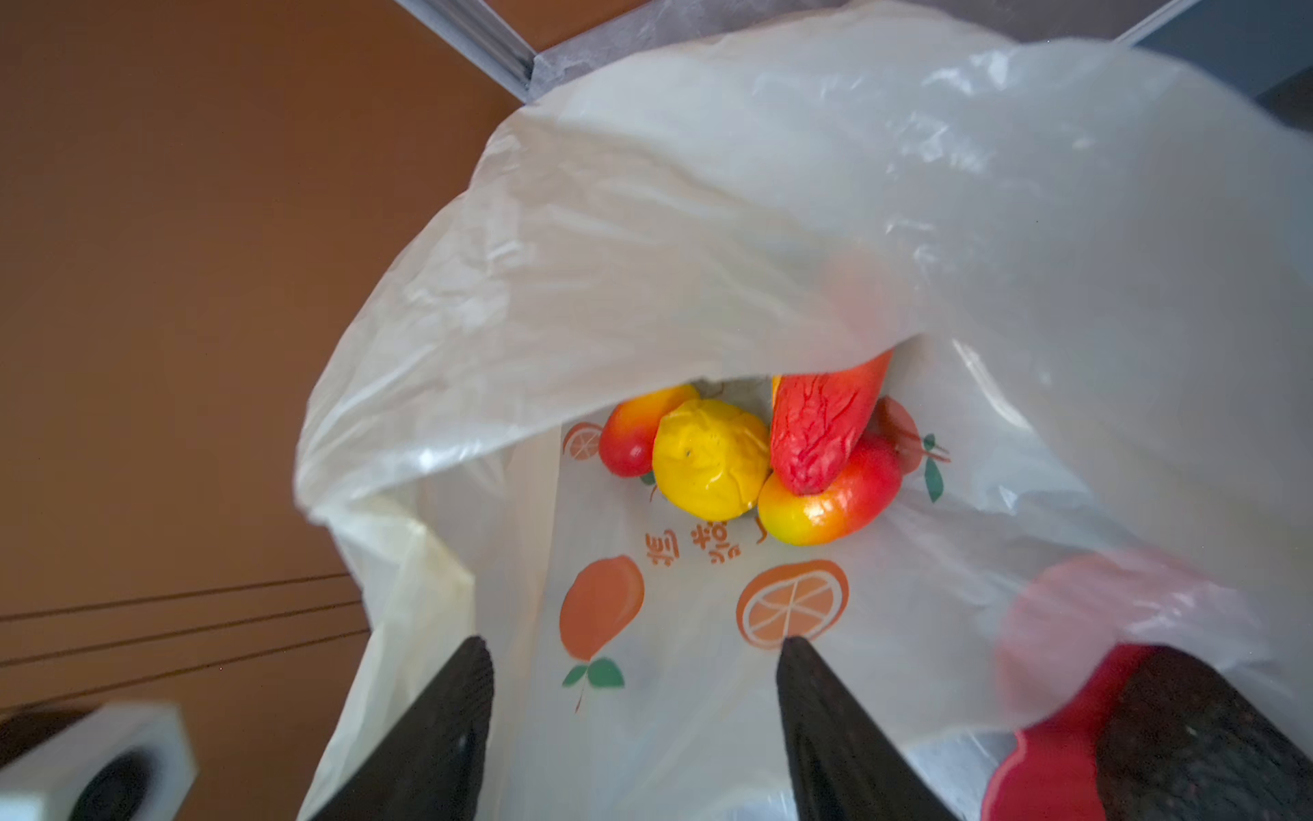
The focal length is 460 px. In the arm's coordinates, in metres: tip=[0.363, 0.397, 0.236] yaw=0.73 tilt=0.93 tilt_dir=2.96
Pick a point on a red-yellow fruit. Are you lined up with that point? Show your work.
Red-yellow fruit: at (827, 510)
Where the gripper would land if lowered vertically: (859, 569)
Gap right in the picture ≈ -0.009 m
Gap up in the picture ≈ 0.027 m
Picture right, in the arm's axes = (cos(yaw), sin(yaw)) = (cos(0.73), sin(0.73)) = (0.745, 0.667)
Picture up, in the arm's axes = (-sin(yaw), cos(yaw)) = (-0.667, 0.745)
Move = gap right × picture right + gap up × picture up = -0.009 × (0.745, 0.667) + 0.027 × (-0.667, 0.745) = (-0.025, 0.014) m
Goal = tip + move = (0.363, 0.397) + (-0.025, 0.014) = (0.338, 0.411) m
Distance to move = √((-0.025)² + 0.014²) = 0.029 m
Lined up (within 0.02 m)? 0.029 ≥ 0.02, so no
